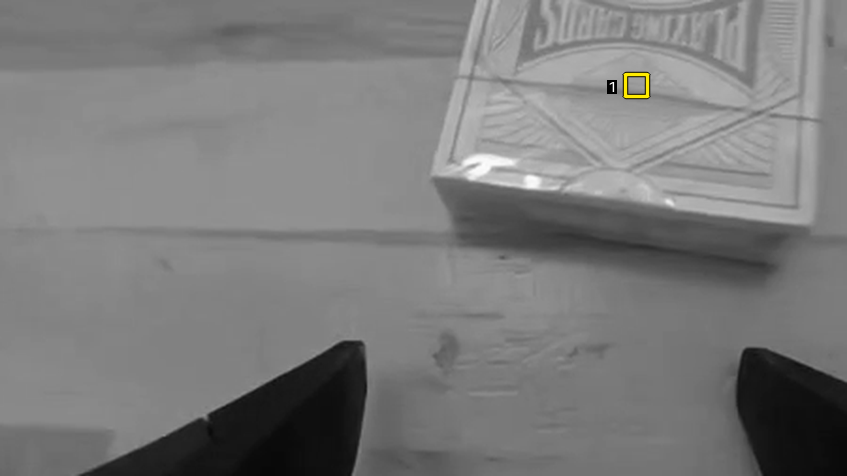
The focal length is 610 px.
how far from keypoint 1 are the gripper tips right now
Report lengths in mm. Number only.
53

